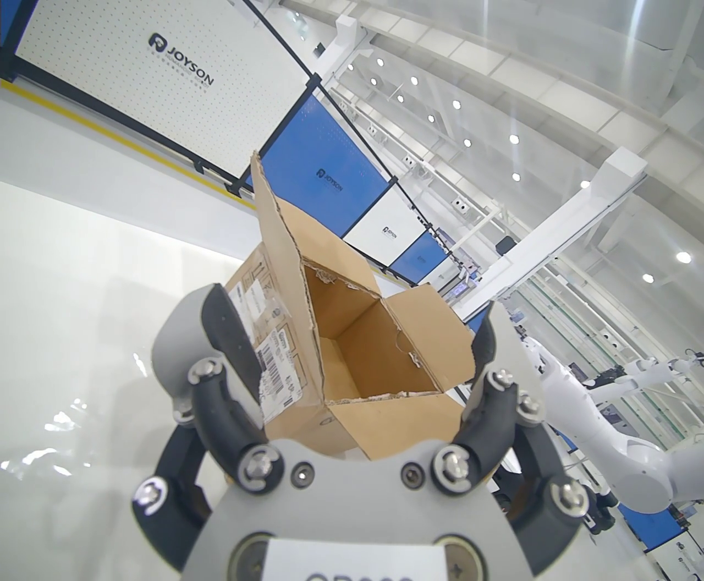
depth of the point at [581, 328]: 6541 mm
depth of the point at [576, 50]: 4579 mm
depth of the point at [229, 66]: 1660 mm
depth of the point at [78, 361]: 241 mm
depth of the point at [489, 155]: 6988 mm
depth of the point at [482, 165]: 7106 mm
